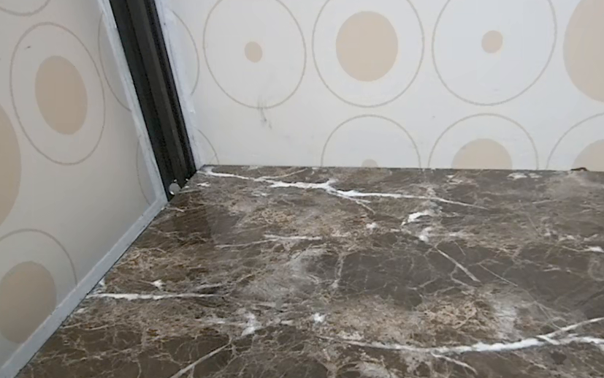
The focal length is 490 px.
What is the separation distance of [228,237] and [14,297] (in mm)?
161

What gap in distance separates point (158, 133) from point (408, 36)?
10.54 inches

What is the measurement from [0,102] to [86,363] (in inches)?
7.51

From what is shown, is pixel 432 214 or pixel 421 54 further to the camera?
pixel 421 54

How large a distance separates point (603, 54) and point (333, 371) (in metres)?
0.351

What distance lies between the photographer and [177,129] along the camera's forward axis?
54.2 cm

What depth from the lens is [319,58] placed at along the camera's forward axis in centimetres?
48.5

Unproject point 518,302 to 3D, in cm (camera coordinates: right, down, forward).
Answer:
(13.5, 6.6, 29.2)

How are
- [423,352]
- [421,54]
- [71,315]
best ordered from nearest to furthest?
1. [423,352]
2. [71,315]
3. [421,54]

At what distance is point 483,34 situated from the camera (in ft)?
1.441

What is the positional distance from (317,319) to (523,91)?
11.37 inches

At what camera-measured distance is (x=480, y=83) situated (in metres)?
0.455

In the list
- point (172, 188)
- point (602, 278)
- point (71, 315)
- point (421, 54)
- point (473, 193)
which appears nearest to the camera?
point (602, 278)

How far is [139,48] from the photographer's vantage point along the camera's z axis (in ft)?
1.629

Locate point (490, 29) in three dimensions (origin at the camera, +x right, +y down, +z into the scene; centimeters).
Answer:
(16.6, -12.8, 43.6)

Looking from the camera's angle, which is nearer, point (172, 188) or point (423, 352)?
point (423, 352)

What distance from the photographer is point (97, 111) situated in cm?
47.0

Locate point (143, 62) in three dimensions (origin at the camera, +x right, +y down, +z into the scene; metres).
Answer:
(-0.152, -0.111, 0.501)

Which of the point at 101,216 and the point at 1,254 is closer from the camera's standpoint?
the point at 1,254

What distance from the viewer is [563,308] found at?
28.4 cm

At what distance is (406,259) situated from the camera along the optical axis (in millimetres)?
342

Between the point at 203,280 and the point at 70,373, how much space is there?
0.326ft

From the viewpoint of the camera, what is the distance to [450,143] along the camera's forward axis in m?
0.484
